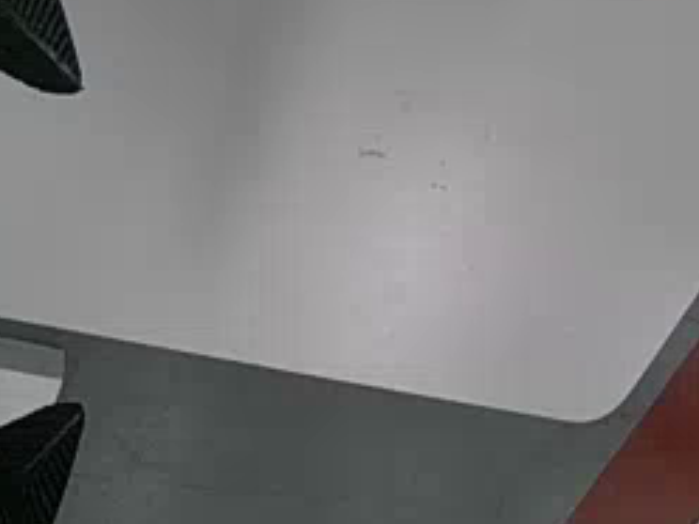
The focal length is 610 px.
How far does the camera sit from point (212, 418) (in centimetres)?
139.1

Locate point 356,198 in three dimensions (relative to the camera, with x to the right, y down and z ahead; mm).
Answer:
(3, -34, 329)

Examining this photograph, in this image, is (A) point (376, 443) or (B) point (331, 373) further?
(A) point (376, 443)

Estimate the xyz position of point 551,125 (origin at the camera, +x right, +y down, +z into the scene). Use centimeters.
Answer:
(11.6, -7.9, 35.6)

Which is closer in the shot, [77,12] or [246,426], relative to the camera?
[77,12]

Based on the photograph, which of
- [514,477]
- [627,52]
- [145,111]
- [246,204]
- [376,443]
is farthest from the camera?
[514,477]

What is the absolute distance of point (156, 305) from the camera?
0.313m

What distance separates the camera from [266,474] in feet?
5.054

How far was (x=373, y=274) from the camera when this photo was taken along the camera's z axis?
0.357 m

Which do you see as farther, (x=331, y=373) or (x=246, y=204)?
(x=331, y=373)

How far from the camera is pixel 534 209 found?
0.380 m

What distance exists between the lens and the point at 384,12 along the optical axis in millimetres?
288

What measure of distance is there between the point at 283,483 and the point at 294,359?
132.8 cm

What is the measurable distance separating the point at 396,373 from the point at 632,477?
220.1 cm

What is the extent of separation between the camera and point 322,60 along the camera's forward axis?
288 mm

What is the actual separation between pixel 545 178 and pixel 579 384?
7.44 inches

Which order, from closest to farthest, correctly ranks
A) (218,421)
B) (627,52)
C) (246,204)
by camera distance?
(246,204) < (627,52) < (218,421)

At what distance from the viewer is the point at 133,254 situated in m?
0.296

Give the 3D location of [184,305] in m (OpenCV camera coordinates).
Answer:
(-0.087, 0.023, 0.319)

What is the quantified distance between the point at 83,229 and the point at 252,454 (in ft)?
4.289

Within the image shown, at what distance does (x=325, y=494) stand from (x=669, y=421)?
1.270 meters

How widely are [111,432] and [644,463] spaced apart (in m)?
1.844

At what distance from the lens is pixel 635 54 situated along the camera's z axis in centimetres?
35.6
